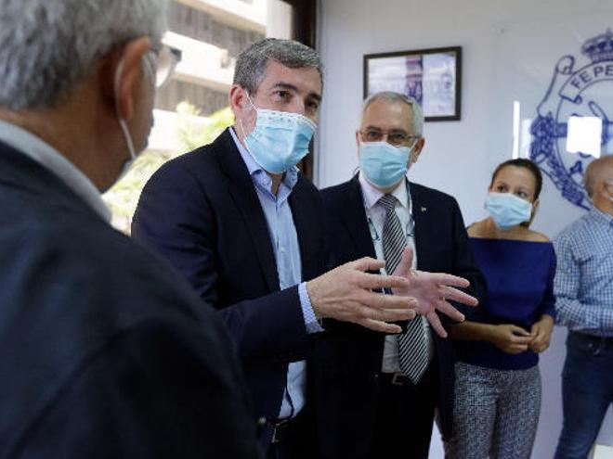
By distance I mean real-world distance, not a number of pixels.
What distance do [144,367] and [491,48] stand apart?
10.3ft

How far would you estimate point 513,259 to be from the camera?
2.42 m

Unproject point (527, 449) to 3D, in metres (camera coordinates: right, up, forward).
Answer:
(0.80, -0.80, 2.38)

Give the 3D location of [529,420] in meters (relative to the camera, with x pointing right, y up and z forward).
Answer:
(0.81, -0.70, 2.39)

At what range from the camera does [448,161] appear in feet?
11.1

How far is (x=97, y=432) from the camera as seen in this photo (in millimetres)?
461

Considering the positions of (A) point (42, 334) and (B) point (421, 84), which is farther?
(B) point (421, 84)

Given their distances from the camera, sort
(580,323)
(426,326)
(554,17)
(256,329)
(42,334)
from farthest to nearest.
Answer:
(554,17)
(580,323)
(426,326)
(256,329)
(42,334)

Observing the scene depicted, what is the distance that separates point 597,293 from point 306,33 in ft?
6.59

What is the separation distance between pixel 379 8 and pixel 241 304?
258cm

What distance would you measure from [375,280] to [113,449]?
96 centimetres

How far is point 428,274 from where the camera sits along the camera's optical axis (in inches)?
67.8

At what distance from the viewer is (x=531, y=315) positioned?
2.37m

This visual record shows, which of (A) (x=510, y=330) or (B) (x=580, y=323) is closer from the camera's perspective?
(A) (x=510, y=330)

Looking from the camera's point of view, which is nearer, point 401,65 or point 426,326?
point 426,326

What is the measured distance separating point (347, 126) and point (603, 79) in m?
1.30

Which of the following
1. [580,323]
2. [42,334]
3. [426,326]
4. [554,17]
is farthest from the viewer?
[554,17]

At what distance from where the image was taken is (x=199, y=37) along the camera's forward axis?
2.84 m

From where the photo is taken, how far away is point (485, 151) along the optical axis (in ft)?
10.8

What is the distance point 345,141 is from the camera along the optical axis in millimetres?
3641

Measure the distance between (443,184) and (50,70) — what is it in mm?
2994

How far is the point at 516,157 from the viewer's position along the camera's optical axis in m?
3.25

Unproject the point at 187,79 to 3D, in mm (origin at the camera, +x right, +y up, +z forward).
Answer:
(-497, 628, 2769)
